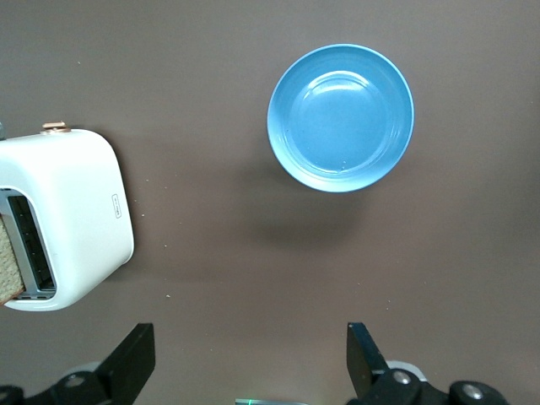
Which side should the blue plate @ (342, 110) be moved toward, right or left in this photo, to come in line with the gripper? left
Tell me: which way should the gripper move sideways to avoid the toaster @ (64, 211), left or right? right
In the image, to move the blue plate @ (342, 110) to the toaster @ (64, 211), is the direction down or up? down
